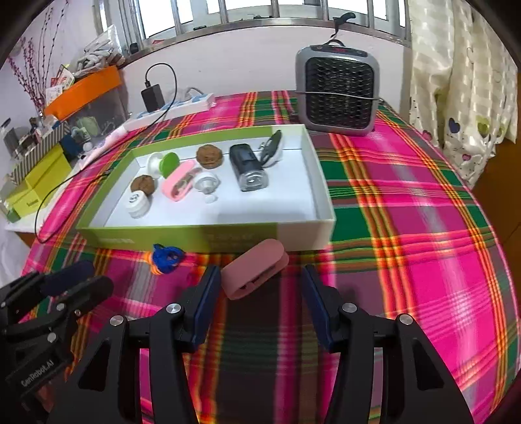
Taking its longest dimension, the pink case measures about 1.8 inches.
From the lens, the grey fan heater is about 8.1 inches away.
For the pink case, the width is 0.9 inches.
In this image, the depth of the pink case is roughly 4.6 inches.
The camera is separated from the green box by 5.3 inches.
